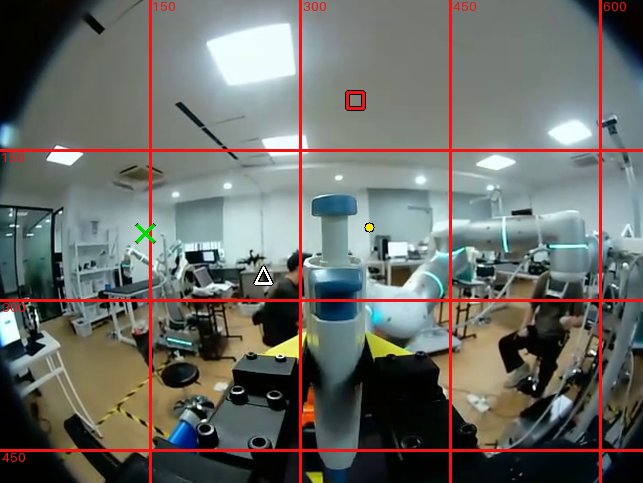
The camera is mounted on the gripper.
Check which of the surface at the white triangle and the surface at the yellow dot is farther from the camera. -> It would be the surface at the yellow dot.
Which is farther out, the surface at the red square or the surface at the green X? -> the surface at the green X
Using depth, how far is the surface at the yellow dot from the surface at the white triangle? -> It's about 9.4 ft.
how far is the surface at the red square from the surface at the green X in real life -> Around 17.2 ft.
